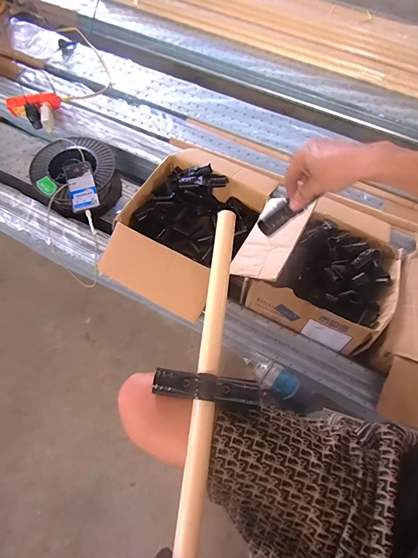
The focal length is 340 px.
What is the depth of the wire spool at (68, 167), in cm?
104.9
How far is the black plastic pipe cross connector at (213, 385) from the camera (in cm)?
42.8
